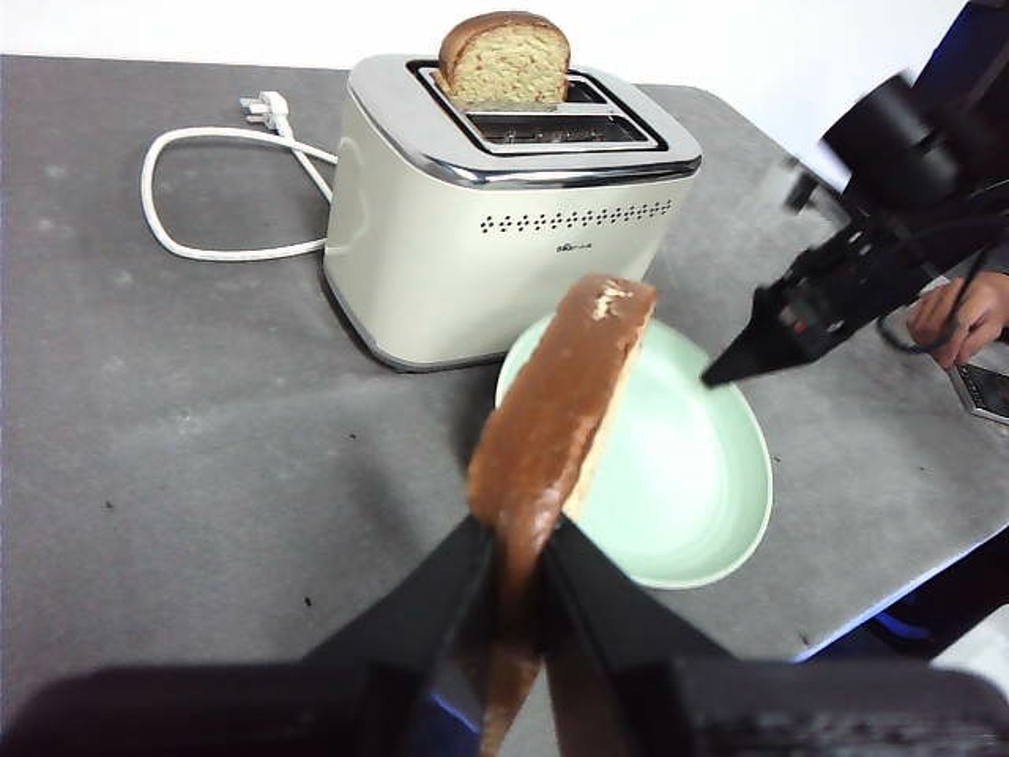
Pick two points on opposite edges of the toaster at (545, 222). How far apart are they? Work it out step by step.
True size ≈ 24.5 cm
Edges: (334, 207), (665, 232)
Apparent size = √((665 − 334)² + (232 − 207)²) = 332 px
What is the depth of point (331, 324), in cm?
55.2
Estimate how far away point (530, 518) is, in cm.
10.8
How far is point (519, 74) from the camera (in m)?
0.499
